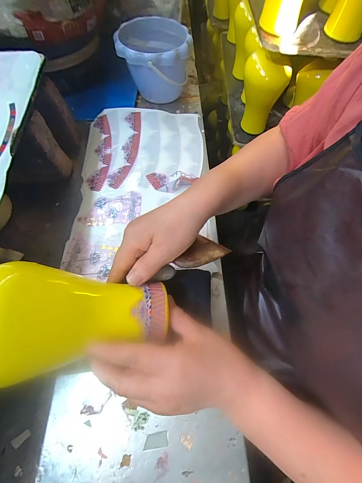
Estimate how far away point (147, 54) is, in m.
0.454
